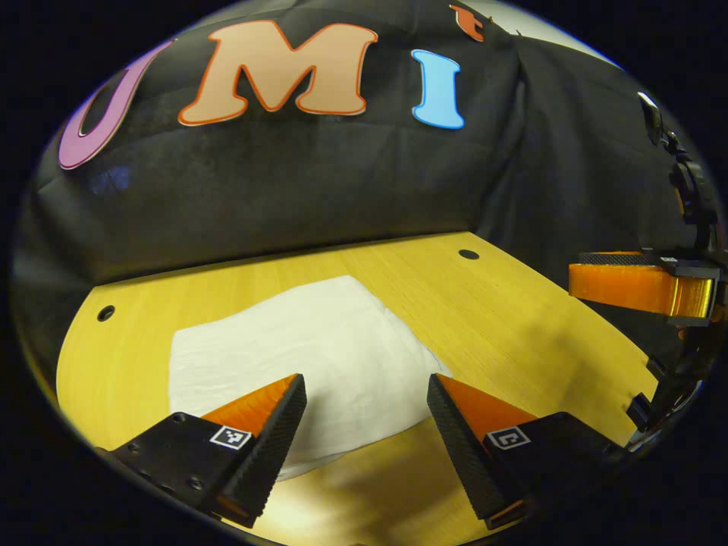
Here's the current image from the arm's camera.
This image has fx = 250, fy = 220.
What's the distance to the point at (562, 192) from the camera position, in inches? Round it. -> Maybe 21 inches.
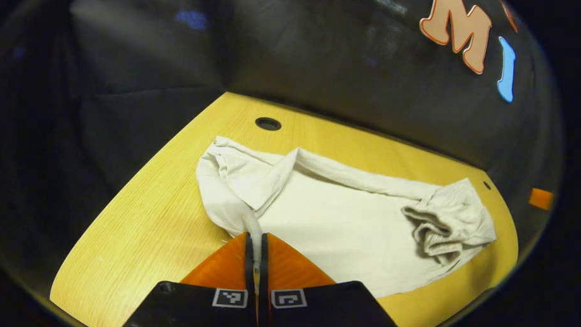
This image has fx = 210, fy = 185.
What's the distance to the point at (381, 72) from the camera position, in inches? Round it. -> Maybe 15 inches.
